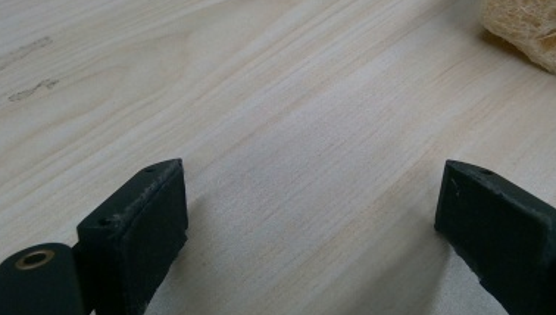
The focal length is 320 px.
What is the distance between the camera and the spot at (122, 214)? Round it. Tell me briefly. 0.06 m, roughly.
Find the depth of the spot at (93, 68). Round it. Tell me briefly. Looks like 0.14 m.
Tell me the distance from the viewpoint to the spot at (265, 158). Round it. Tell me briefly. About 0.11 m from the camera.
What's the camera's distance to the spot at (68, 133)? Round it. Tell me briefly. 0.12 m, roughly.
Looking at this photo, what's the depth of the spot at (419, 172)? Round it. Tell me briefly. Maybe 0.11 m.
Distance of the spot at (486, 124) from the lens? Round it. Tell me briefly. Close to 0.12 m.
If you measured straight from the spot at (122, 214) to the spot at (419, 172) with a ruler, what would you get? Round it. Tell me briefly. My estimate is 0.09 m.
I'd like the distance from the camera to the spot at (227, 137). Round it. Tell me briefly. That's 0.12 m.
